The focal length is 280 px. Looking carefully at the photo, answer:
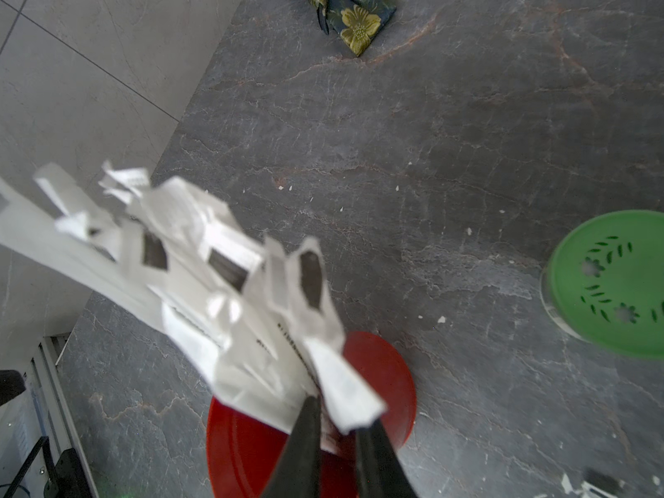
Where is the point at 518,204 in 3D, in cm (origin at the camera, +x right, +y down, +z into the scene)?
(14.0, -3.1, 20.4)

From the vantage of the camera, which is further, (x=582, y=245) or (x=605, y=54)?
(x=605, y=54)

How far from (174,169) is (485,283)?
44.6 cm

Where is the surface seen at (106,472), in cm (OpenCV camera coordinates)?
(-29.2, 27.0, 37.0)

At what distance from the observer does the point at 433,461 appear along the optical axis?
0.652ft

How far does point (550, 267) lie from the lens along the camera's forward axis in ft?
0.485

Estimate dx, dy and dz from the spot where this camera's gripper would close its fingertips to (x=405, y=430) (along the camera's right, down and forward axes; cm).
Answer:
(4.9, 7.2, 10.4)

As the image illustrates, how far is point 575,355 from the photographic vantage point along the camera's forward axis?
0.567 ft

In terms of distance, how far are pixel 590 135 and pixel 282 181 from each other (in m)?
0.273

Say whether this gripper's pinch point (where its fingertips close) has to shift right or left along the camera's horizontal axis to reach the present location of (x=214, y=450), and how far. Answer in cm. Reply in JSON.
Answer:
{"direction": "left", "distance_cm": 7.0}

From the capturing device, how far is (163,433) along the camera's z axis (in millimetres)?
334

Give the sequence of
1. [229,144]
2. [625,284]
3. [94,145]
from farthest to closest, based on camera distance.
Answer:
[94,145]
[229,144]
[625,284]

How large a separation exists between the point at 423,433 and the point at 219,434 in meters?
0.142

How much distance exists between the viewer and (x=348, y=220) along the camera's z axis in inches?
10.69

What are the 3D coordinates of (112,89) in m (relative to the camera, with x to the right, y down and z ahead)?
(-0.338, -0.231, 0.443)

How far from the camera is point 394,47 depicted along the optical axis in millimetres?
285

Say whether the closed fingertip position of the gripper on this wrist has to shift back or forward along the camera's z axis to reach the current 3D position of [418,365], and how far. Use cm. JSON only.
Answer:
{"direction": "forward", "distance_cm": 12.1}

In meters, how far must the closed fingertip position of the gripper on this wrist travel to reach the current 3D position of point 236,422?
0.108

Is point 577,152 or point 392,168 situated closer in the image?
point 577,152

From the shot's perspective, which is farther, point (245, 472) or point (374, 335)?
point (374, 335)

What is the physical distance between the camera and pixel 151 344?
37.8 cm

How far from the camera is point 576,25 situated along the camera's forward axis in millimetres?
208

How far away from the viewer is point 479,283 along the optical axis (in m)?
0.207

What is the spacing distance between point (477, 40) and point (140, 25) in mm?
482

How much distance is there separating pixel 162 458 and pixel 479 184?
42.8cm

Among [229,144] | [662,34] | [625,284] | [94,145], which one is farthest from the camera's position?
[94,145]

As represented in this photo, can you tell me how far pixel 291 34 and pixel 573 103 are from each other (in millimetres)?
327
